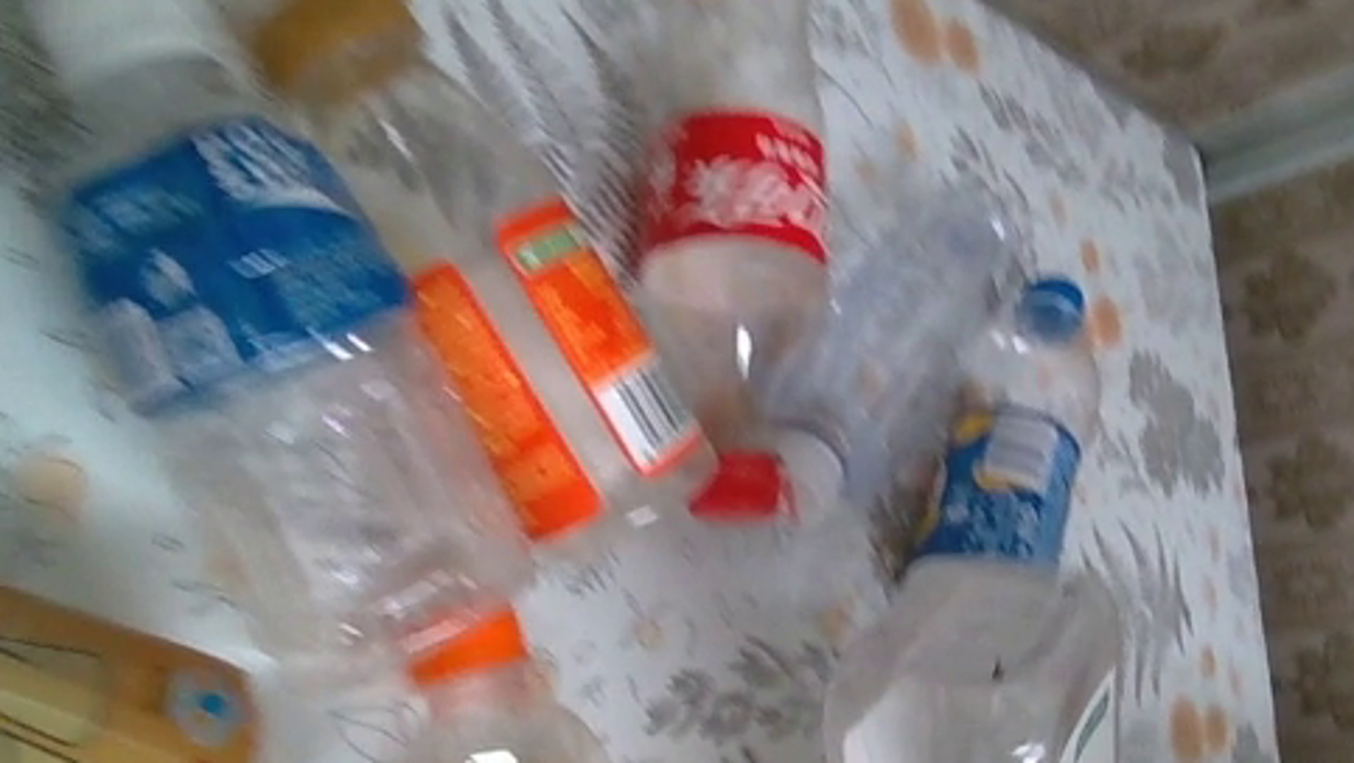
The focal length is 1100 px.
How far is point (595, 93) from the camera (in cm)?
37.7
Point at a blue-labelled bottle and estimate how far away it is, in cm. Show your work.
Location: (248, 295)
Endpoints: (116, 371), (377, 241)
Size in the image = √((377 − 116)² + (371 − 241)²) = 292 px
Physical size ≈ 6.0 cm
Distance from the camera = focal length × physical size / size in the image = 1100 × 6.0 / 292 = 22.6 cm
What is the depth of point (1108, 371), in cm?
62.2
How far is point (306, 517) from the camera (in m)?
0.230
